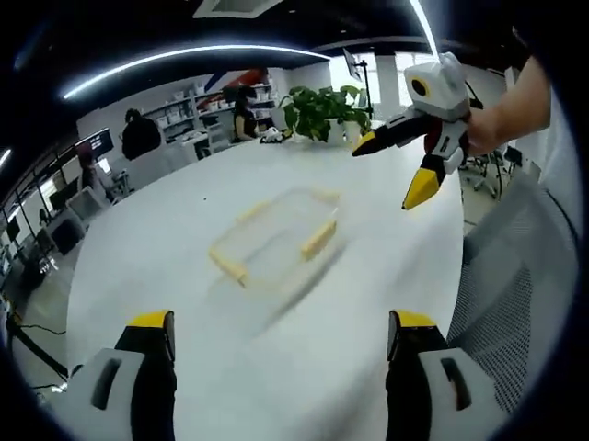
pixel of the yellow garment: yellow garment not visible
distance from camera to the spot at pixel (269, 192): 48.1 cm
measured depth of the spot at pixel (435, 329): 6.6 cm
3D distance between the spot at pixel (254, 377) and the plain white table at (166, 248): 31.2 cm
